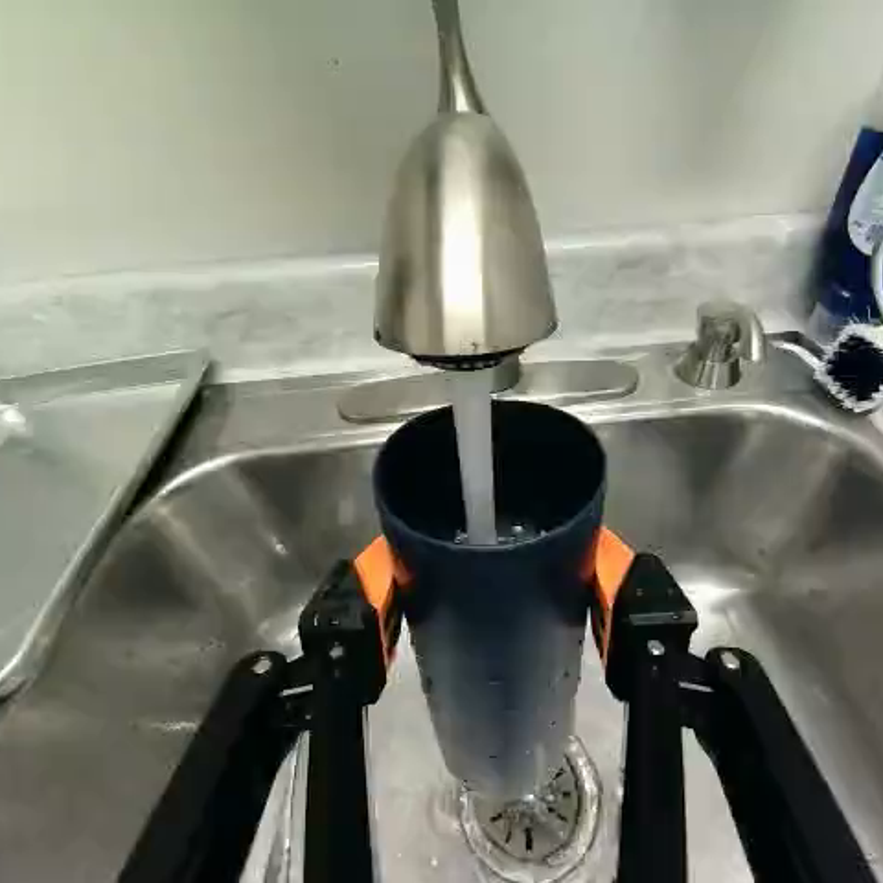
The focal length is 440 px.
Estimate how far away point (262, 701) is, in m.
0.11
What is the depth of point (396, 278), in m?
0.12
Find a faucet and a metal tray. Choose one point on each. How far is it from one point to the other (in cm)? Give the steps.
Faucet: at (709, 357), depth ≈ 36.6 cm
Metal tray: at (6, 495), depth ≈ 33.7 cm
Difference in the image plane ≈ 57.3 cm
Depth difference = 36.6 - 33.7 = 2.9 cm
Distance = √(difference in the image plane² + depth difference²) = √(57.3² + 2.9²) = 57.4 cm
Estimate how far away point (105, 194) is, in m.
0.35
